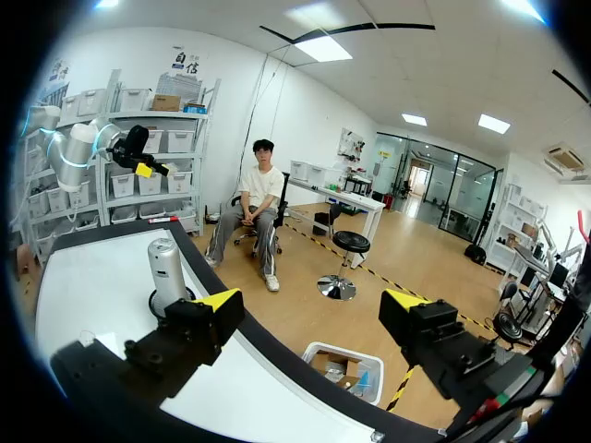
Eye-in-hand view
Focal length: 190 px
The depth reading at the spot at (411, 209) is 5.55 m.
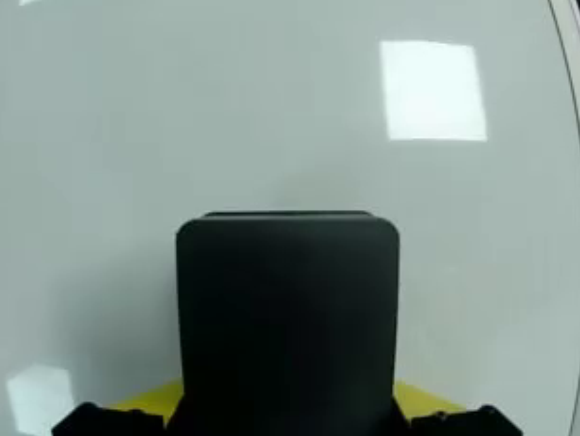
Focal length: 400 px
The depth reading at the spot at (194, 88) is 0.13 m.
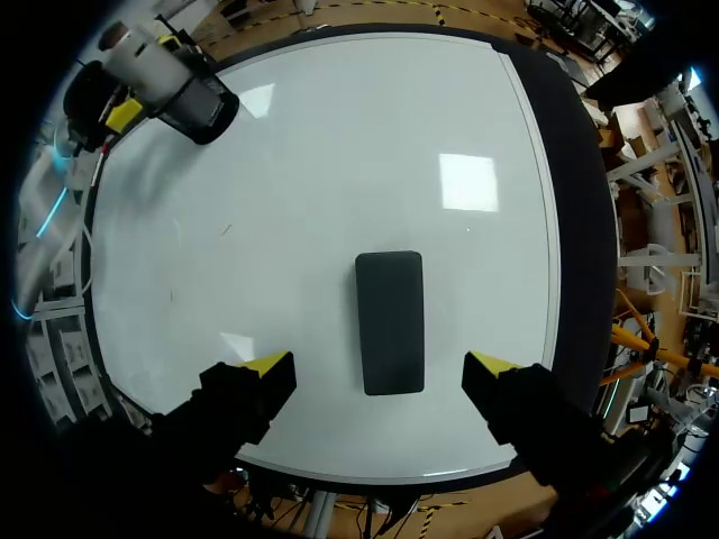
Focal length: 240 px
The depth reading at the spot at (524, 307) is 0.20 m.
